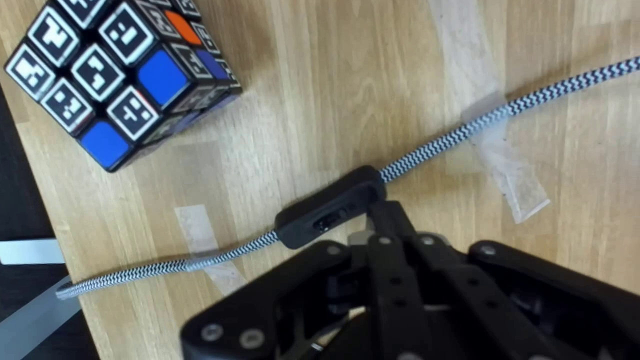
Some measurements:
Input: Give the depth of the point at column 150, row 337 relative to the camera. A rough figure will do.
Output: 23 centimeters.
Input: What is the depth value of the point at column 485, row 29? A rough figure will do.
Output: 15 centimeters.
Input: Looking at this photo, what's the depth of the point at column 158, row 197? A rough figure will do.
Output: 20 centimeters.
Input: Give me the range from the camera to the point at column 390, row 312. A rough figure will do.
Output: 9 centimeters.
Input: Estimate the depth separation of the point at column 269, row 41 relative to the point at column 160, row 30. A rough figure will do.
Output: 4 centimeters.
Input: Find the depth of the point at column 98, row 326. A rough figure will do.
Output: 24 centimeters.
